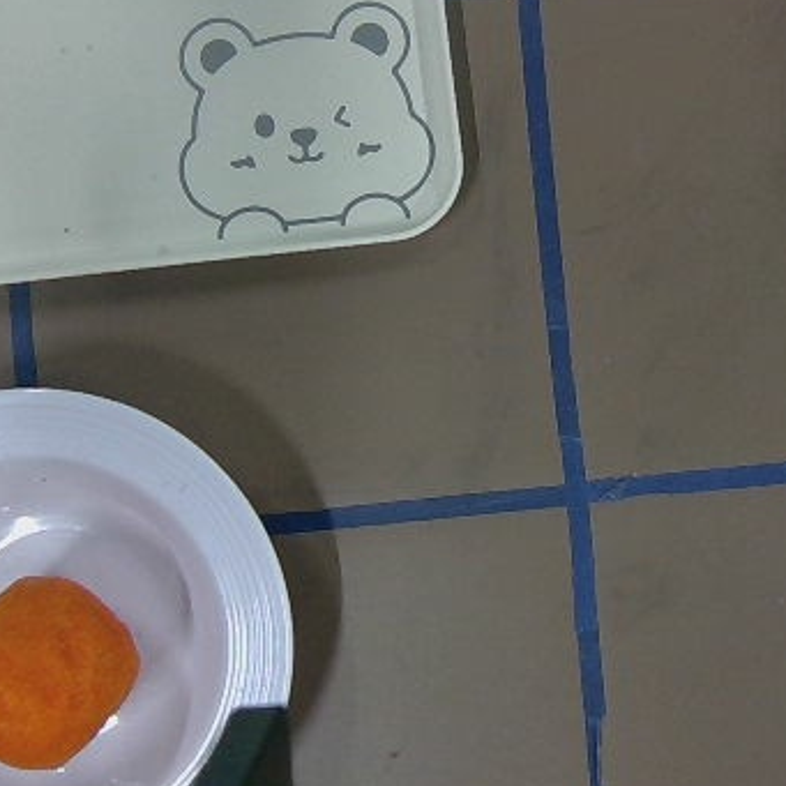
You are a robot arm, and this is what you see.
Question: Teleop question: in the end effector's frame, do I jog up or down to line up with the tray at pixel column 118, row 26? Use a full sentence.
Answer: In the gripper frame, pointing straight at the tray at pixel column 118, row 26 requires the gripper to move up.

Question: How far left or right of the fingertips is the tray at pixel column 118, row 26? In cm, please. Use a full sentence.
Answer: Measured sideways from the fingers, the position of the tray at pixel column 118, row 26 is 20.1 cm to the left.

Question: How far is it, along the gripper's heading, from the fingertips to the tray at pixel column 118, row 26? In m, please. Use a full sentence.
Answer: For the fingertips to be even with the tray at pixel column 118, row 26, the arm must advance 0.348 m.

